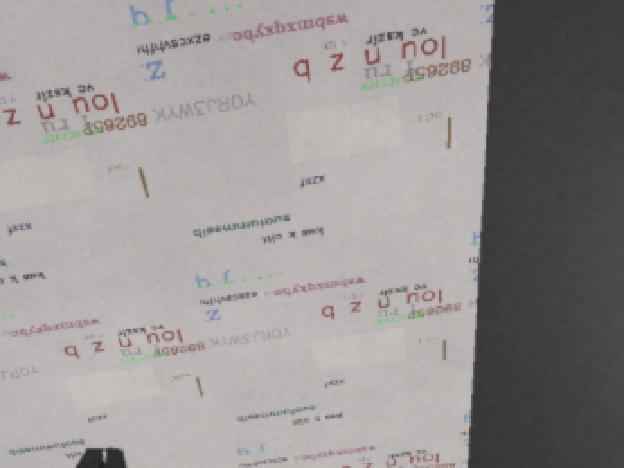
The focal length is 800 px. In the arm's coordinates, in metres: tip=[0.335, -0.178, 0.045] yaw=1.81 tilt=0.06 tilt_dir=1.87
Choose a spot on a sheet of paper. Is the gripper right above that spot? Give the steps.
Sheet of paper: at (89, 184)
Going straight down, the gripper lands at: (125, 214)
Gap right in the picture: about -0.008 m
Gap up in the picture: about 0.009 m
Picture right, in the arm's axes = (cos(yaw), sin(yaw)) = (cos(1.81), sin(1.81)) = (-0.237, 0.972)
Picture up, in the arm's axes = (-sin(yaw), cos(yaw)) = (-0.972, -0.237)
Move = gap right * picture right + gap up * picture up = -0.008 * (-0.237, 0.972) + 0.009 * (-0.972, -0.237) = (-0.007, -0.010) m
Goal = tip + move = (0.335, -0.178) + (-0.007, -0.010) = (0.328, -0.188) m
Distance to move = sqrt((-0.007)^2 + (-0.010)^2) = 0.012 m
Lined up (within 0.02 m)? 0.012 < 0.02, so yes
